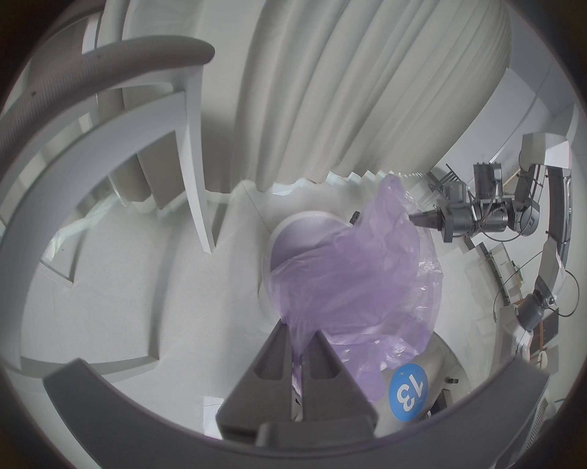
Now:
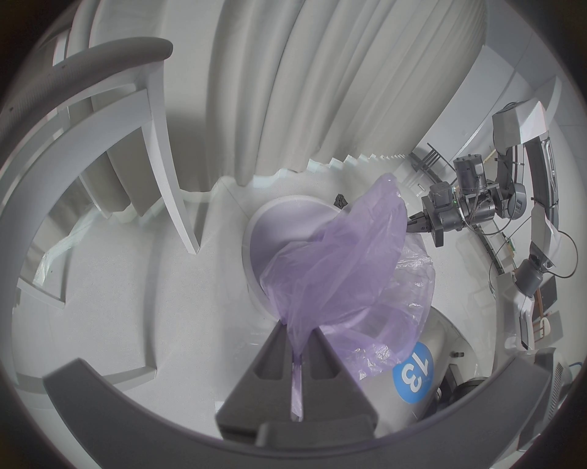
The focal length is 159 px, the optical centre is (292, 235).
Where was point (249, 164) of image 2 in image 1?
[271, 171]
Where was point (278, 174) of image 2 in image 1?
[298, 183]
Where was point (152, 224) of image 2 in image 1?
[170, 218]
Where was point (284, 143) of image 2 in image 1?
[307, 153]
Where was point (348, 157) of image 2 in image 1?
[368, 172]
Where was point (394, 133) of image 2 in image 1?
[415, 152]
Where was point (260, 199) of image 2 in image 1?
[277, 206]
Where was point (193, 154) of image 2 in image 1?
[218, 155]
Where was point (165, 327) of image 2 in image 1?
[172, 319]
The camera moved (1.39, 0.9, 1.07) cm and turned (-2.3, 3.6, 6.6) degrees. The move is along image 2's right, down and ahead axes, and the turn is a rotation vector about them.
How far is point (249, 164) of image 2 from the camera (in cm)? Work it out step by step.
In image 1: (271, 171)
Lens distortion: small
Without the rotation = (271, 171) rotated by (2.3, -3.6, -6.6) degrees = (252, 166)
Parallax in x = 252 - 249 = 3 px, too small to triangulate
Estimated depth ~ 50.2 cm
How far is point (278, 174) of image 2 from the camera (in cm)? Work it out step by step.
In image 1: (298, 183)
Lens distortion: small
Without the rotation = (298, 183) rotated by (2.3, -3.6, -6.6) degrees = (282, 176)
Parallax in x = 282 - 278 = 4 px, too small to triangulate
Estimated depth ~ 71.1 cm
